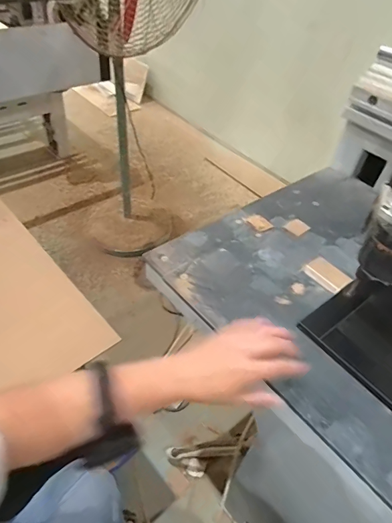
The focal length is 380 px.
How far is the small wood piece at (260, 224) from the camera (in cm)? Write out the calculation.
Opposite edges: (250, 215), (267, 230)
True span ≈ 4.5 cm
Span in the image = √((267 − 250)² + (230 − 215)²) = 23 px
Distance = focal length × true span / span in the image = 380 × 4.5 / 23 = 74.3 cm
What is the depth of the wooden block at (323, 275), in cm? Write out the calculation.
Opposite edges: (309, 262), (343, 287)
True span ≈ 7.3 cm
Span in the image = √((343 − 309)² + (287 − 262)²) = 42 px
Distance = focal length × true span / span in the image = 380 × 7.3 / 42 = 66.0 cm
